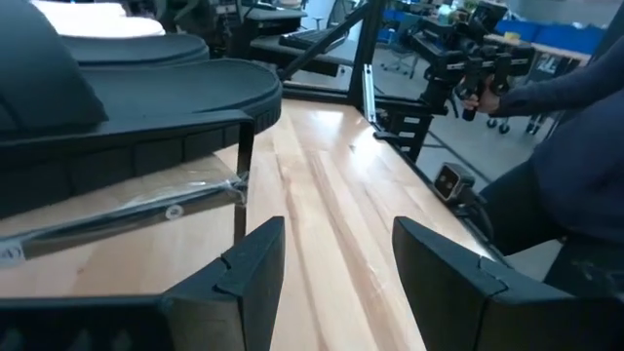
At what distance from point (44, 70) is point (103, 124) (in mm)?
23

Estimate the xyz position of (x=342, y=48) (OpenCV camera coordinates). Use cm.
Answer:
(8.2, -38.1, 92.1)

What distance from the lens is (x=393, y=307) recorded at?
288 millimetres

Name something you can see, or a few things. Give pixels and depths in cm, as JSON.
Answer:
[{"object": "black slide", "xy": [146, 88], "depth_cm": 16.0}]

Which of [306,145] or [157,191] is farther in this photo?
[306,145]

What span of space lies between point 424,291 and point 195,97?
5.39 inches

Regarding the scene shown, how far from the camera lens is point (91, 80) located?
0.158 m

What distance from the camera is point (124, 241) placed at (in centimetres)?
30.4

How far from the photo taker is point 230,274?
6.6cm

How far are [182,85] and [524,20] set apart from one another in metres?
4.838

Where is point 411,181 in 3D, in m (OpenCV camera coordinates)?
(0.154, 0.005, 0.500)

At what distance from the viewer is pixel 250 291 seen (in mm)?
65

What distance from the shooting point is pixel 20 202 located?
10.7 cm

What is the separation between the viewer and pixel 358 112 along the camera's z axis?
0.772 metres

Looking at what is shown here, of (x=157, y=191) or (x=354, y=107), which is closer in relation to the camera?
(x=157, y=191)

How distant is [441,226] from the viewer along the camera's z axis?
0.406 metres

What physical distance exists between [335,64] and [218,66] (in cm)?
80.2

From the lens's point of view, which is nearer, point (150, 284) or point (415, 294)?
point (415, 294)
